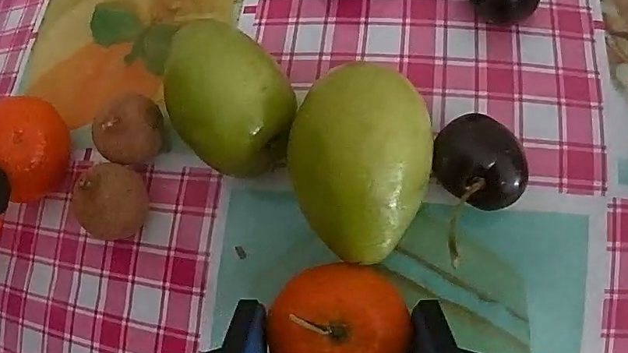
Operator: Width of the fruit at (359, 142) please. In centimeters, please. Leave out the unit.
Robot: 3.5
Operator: What is the true 3D distance from the orange at (22, 135) to the fruit at (359, 142) (centimeters)? Leave out the unit.
Robot: 11.9
